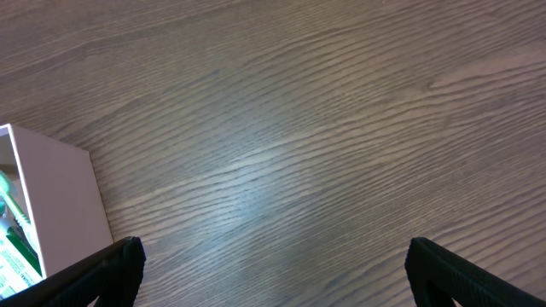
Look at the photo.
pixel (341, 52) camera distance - 0.367 metres.
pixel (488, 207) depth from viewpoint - 0.321 metres.
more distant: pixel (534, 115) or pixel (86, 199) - Pixel (534, 115).
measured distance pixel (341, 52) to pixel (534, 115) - 0.257 metres.
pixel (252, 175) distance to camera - 0.327 metres.
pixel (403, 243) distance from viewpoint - 0.310 metres.
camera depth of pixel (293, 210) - 0.318 metres.
